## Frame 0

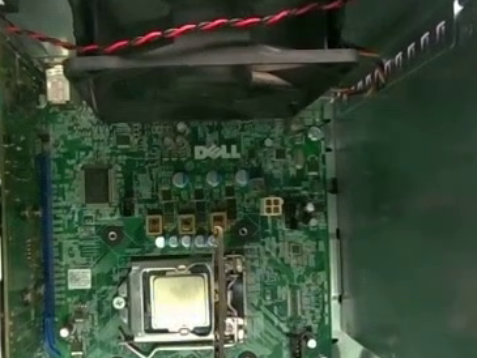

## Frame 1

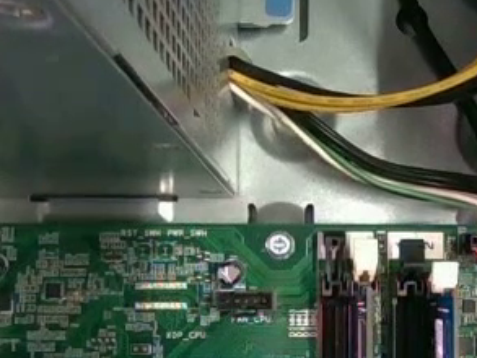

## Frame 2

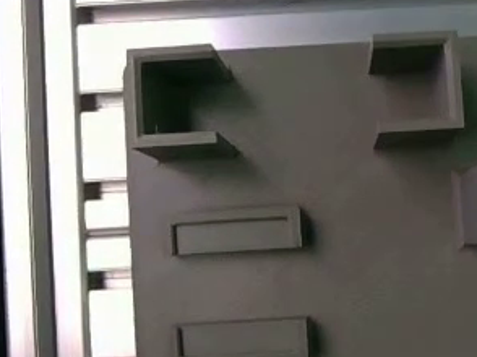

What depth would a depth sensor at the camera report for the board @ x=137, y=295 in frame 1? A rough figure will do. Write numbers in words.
Nineteen centimetres
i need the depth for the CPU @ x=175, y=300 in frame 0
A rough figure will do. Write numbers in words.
Twenty-nine centimetres
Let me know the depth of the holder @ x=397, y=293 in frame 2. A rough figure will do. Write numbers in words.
Twenty-seven centimetres
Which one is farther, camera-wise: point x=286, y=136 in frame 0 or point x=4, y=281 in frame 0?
Point x=286, y=136 in frame 0
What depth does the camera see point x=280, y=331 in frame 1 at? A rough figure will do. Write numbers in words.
Eighteen centimetres
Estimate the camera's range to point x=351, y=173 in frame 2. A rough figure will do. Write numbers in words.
Twenty-eight centimetres
